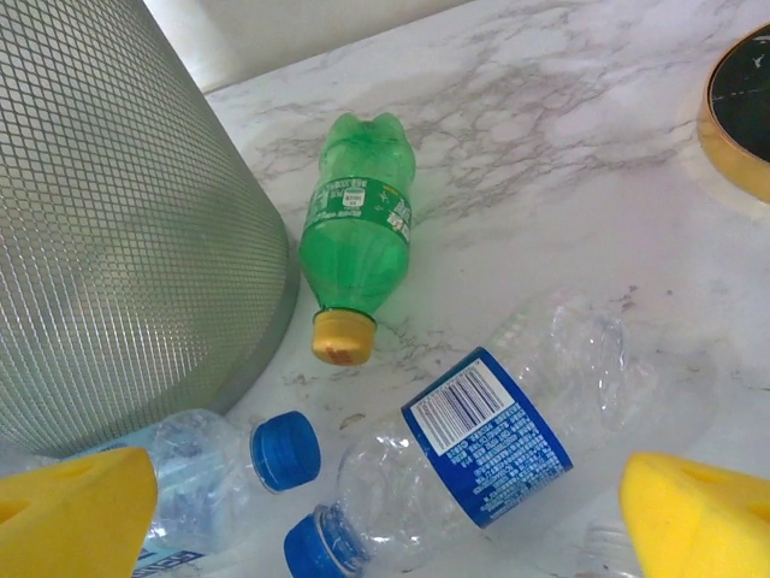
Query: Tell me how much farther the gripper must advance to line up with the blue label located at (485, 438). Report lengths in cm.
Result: around 5.9 cm
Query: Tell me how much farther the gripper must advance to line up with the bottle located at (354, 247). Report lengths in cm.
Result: around 15.8 cm
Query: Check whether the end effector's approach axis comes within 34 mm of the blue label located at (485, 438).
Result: no
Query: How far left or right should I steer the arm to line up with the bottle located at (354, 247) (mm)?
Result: left by 18 mm
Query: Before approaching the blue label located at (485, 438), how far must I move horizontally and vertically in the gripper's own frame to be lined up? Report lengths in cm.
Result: right by 3.4 cm, down by 4.3 cm
